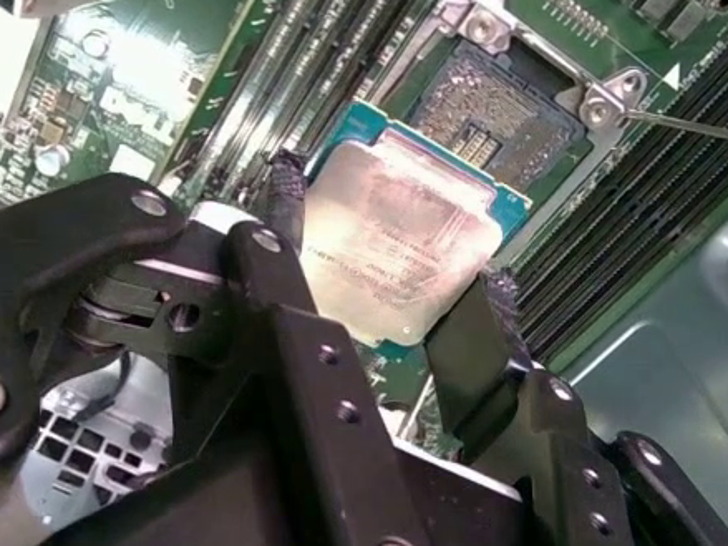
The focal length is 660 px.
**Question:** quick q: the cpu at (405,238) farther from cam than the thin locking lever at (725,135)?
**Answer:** no

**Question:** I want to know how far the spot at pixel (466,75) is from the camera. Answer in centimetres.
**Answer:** 21.0

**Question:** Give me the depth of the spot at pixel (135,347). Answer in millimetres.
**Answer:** 101

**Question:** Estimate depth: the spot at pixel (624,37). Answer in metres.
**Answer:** 0.206

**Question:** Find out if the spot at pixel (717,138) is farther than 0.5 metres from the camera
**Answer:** no

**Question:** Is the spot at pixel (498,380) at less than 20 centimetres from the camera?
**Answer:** yes

